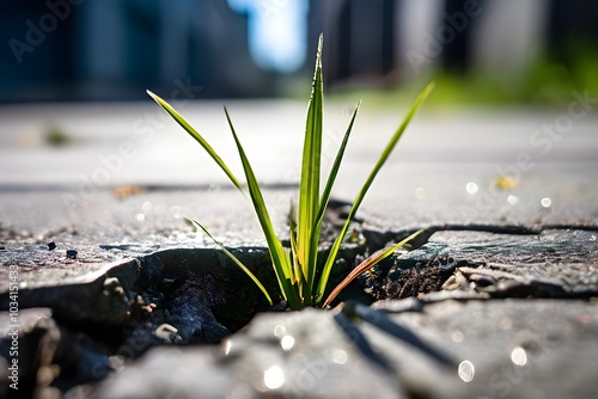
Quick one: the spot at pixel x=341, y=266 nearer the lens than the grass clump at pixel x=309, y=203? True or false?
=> False.
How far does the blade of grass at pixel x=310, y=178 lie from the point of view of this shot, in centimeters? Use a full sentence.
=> The depth of the blade of grass at pixel x=310, y=178 is 43.3 cm.
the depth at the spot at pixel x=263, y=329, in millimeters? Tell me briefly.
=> The depth of the spot at pixel x=263, y=329 is 382 mm.
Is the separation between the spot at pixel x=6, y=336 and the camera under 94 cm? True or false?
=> True.
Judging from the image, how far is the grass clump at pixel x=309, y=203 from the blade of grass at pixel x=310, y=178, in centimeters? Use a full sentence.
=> As the crow flies, the grass clump at pixel x=309, y=203 to the blade of grass at pixel x=310, y=178 is 1.2 cm.
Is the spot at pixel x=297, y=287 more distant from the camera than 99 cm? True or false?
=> False.
